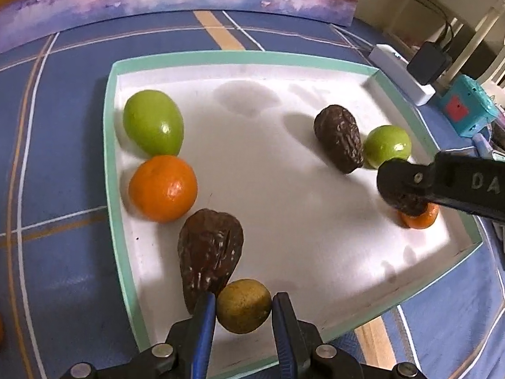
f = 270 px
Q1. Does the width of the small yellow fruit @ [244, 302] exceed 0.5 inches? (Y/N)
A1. Y

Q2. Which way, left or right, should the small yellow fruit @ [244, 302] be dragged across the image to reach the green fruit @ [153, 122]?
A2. left

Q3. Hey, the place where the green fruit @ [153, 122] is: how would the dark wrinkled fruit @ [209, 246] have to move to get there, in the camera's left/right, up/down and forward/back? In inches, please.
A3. 1.5 inches to the left, 2.9 inches up, 0.7 inches forward

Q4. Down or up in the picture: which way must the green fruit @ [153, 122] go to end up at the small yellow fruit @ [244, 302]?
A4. down

